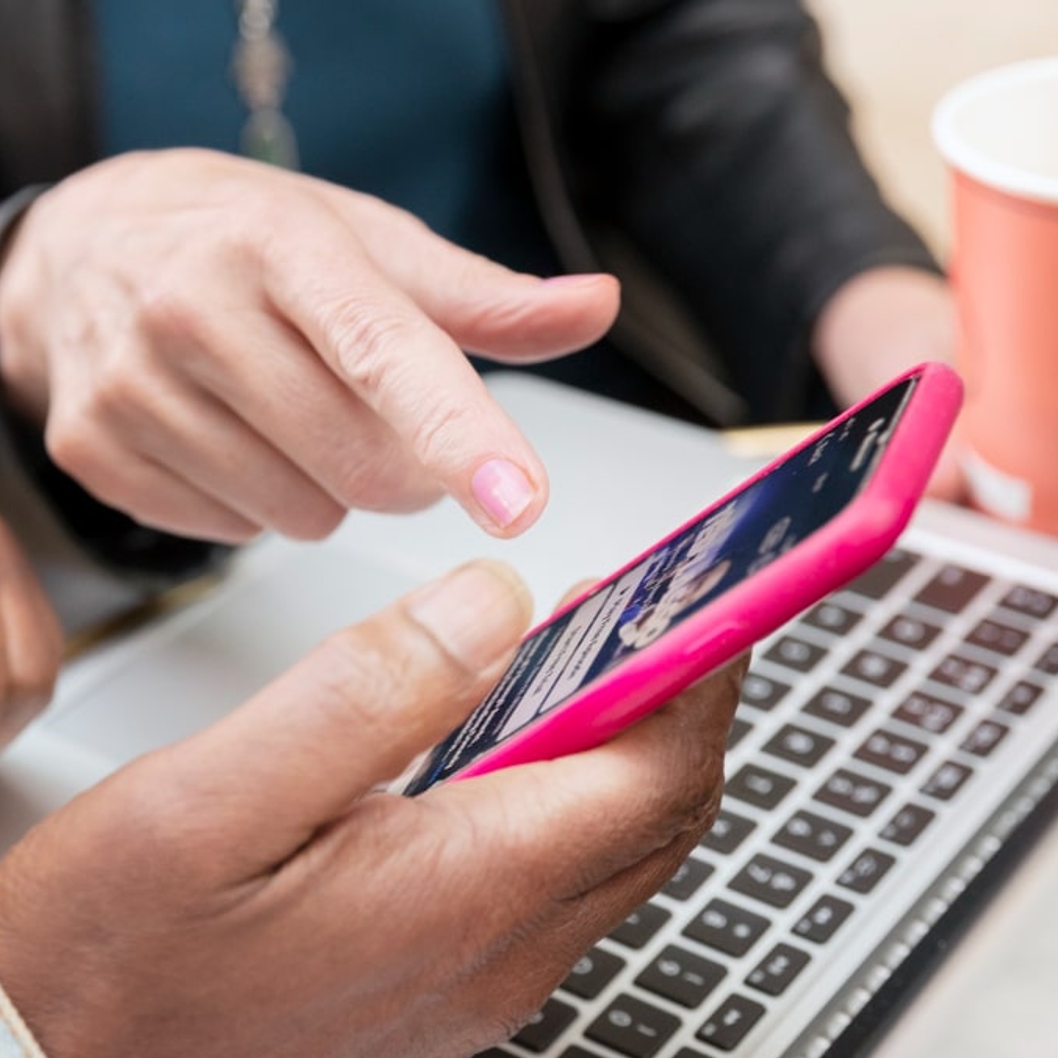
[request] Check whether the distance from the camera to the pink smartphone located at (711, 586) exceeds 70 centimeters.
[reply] no
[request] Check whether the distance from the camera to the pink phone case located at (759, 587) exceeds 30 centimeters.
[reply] yes
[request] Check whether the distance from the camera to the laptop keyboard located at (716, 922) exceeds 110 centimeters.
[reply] no
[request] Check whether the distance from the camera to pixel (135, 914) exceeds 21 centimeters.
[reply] yes
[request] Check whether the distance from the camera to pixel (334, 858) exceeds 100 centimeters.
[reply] no
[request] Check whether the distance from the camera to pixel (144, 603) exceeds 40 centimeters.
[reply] yes
